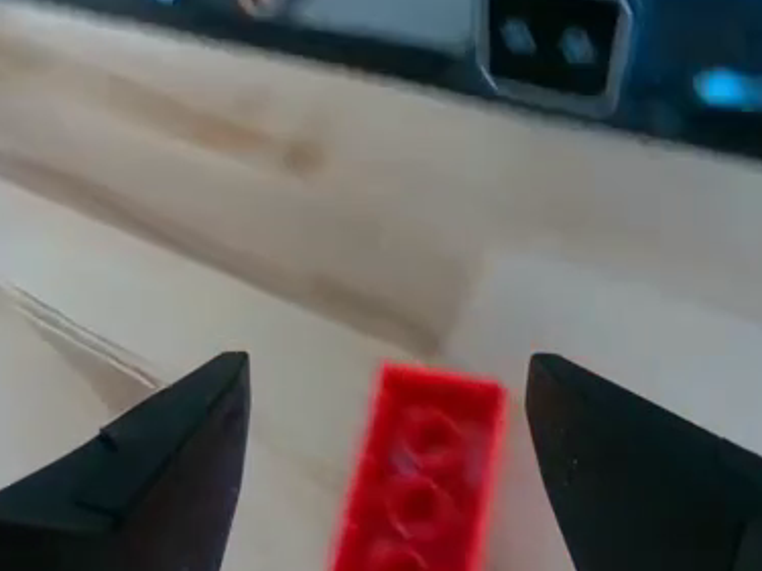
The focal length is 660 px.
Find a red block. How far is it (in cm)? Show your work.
Pixel: (405, 567)
Edges: (350, 494), (485, 521)
Span in pixels = √((485 − 350)² + (521 − 494)²) = 138 px
Actual span ≈ 3.1 cm
Distance = focal length × actual span ÷ span in pixels = 660 × 3.1 ÷ 138 = 14.8 cm
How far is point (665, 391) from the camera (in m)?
0.168
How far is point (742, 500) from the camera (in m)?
0.063
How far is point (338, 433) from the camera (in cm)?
18.5
